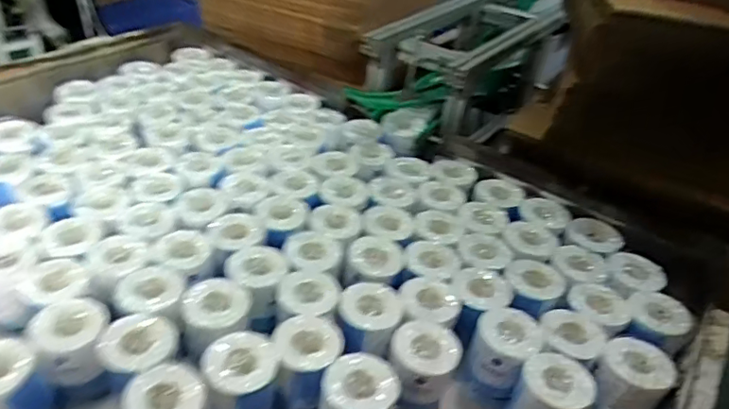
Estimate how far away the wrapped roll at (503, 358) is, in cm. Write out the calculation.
Endpoints: (524, 312), (474, 386)
Real size ≈ 14.1 cm
Apparent size = √((524 - 474)² + (386 - 312)²) = 89 px
Focal length ≈ 540 px
Distance = focal length × real size / apparent size = 540 × 14.1 / 89 = 85.6 cm
